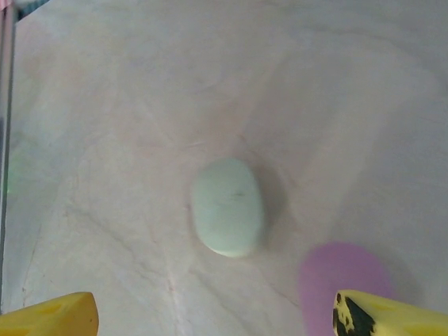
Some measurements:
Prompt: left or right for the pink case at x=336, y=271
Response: Right.

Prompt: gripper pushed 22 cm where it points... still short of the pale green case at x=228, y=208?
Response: No.

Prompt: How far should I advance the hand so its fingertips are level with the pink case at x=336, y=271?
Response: 1.8 in.

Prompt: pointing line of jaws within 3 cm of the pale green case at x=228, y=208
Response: Yes.

